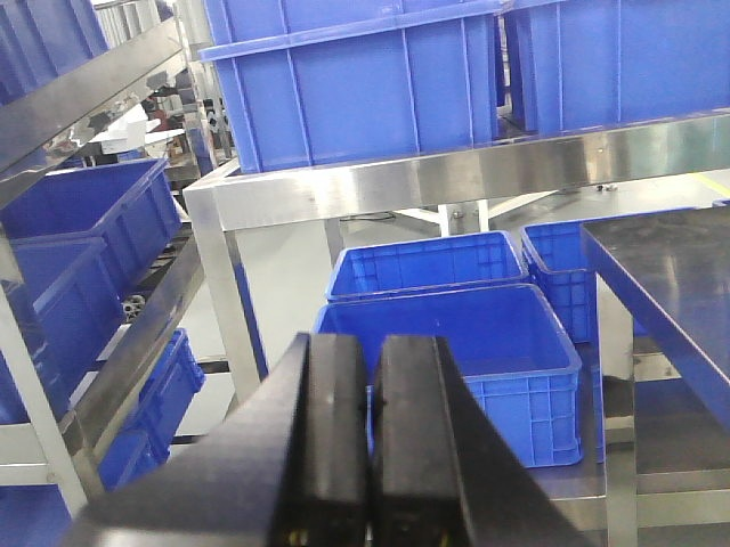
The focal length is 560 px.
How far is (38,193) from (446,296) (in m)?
1.004

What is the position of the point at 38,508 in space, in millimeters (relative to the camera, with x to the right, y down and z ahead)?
(-668, 556, 1201)

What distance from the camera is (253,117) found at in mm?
696

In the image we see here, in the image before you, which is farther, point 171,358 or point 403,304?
point 171,358

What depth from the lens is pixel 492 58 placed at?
650mm

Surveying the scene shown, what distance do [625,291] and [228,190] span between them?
0.437m

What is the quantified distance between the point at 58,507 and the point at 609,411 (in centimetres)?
110.9

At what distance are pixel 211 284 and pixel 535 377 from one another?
18.68 inches

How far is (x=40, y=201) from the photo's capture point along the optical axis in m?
1.380

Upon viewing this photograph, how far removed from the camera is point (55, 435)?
0.776 m

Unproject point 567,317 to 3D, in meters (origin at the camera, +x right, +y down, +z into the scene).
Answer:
(0.449, 0.147, 1.187)

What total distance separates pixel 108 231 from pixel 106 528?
1110 mm

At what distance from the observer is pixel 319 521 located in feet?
0.252

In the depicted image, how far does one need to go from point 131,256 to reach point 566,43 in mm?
888

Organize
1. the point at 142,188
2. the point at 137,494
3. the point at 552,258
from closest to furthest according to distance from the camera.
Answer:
1. the point at 137,494
2. the point at 142,188
3. the point at 552,258

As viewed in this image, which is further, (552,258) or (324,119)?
(552,258)

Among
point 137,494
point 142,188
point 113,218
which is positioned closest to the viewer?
point 137,494

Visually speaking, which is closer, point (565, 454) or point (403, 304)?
point (565, 454)

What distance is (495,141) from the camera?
65.9 cm

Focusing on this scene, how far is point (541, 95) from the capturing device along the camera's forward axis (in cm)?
66.5

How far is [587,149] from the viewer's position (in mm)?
619

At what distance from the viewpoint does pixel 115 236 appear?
3.584ft

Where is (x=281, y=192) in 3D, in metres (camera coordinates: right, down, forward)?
(-0.085, -0.066, 0.665)
